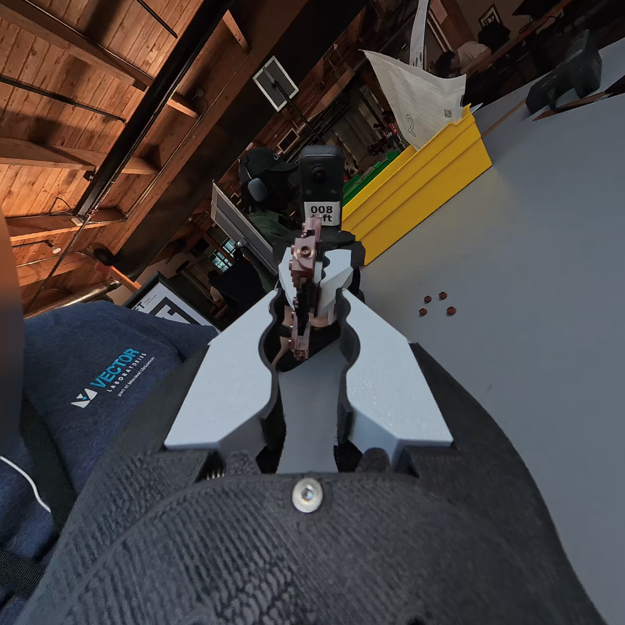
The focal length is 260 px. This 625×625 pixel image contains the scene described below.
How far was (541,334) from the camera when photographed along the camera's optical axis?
0.170m

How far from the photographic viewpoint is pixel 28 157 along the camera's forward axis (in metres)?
2.732

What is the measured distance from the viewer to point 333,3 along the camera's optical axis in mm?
3773

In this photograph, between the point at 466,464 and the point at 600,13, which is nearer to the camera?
the point at 466,464

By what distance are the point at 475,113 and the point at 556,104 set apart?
1.950 ft

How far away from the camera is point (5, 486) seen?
20.3 cm

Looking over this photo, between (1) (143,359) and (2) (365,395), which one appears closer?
(2) (365,395)

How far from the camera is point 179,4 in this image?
9.606ft

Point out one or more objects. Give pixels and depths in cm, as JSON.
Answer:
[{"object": "plate", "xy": [304, 280], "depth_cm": 13.7}]

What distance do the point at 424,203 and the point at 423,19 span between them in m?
0.775

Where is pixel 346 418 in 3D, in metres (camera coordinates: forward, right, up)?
(0.072, 0.009, -0.029)

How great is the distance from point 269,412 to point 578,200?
0.324 metres

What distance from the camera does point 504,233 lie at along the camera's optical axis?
0.913 feet

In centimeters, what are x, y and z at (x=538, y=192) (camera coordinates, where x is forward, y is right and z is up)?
(28.8, 24.8, 13.2)

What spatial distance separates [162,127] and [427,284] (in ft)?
18.517

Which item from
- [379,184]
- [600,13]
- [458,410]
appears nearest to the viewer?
[458,410]

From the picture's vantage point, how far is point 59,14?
7.284ft

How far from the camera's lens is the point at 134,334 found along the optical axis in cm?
36.3
